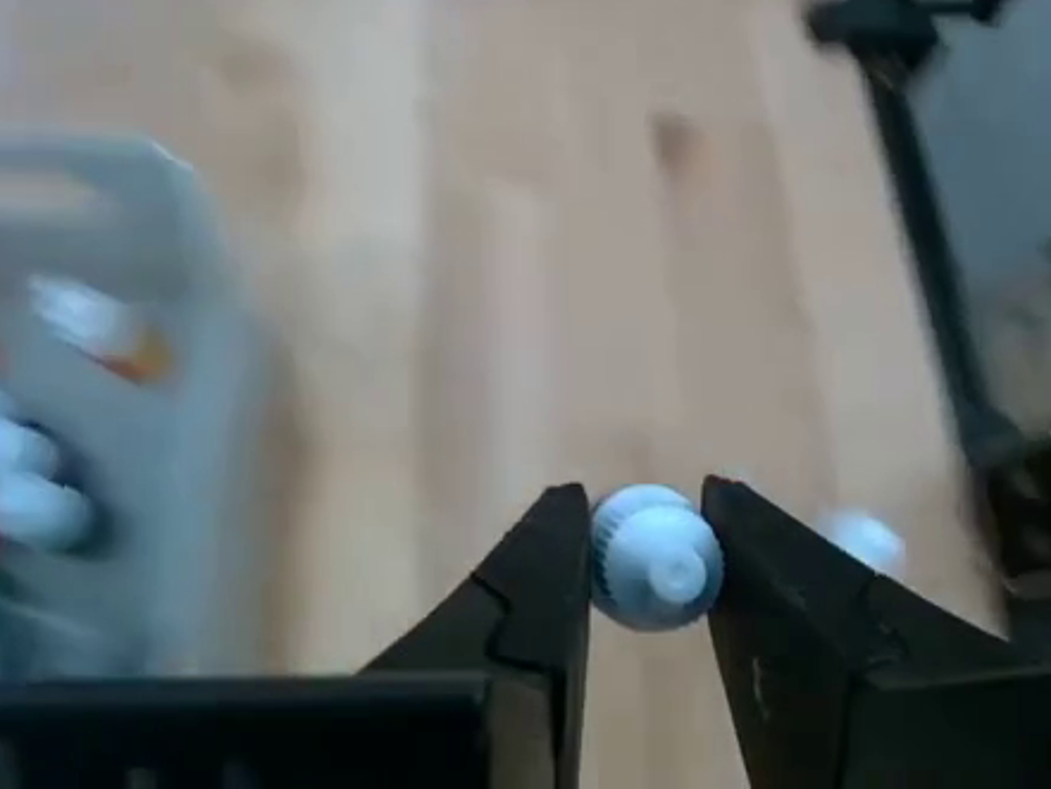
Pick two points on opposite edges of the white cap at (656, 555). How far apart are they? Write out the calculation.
True span ≈ 1.7 cm
Edge pixels: (654, 484), (659, 629)
Span in pixels = √((659 − 654)² + (629 − 484)²) = 145 px
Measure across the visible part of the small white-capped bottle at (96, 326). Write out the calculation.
True span ≈ 1.8 cm
Edge pixels: (82, 350), (113, 299)
Span in pixels = √((113 − 82)² + (350 − 299)²) = 60 px
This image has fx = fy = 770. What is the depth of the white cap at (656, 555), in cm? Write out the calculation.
Distance = focal length × true span / span in pixels = 770 × 1.7 / 145 = 9.0 cm
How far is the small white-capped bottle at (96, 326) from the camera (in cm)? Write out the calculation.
Distance = focal length × true span / span in pixels = 770 × 1.8 / 60 = 23.1 cm
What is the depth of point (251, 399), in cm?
25.8
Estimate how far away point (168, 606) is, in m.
0.229
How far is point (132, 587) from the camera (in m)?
0.230
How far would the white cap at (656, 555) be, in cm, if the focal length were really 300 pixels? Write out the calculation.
Distance = focal length × true span / span in pixels = 300 × 1.7 / 145 = 3.5 cm
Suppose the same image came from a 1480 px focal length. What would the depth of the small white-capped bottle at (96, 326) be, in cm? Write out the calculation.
Distance = focal length × true span / span in pixels = 1480 × 1.8 / 60 = 44.4 cm
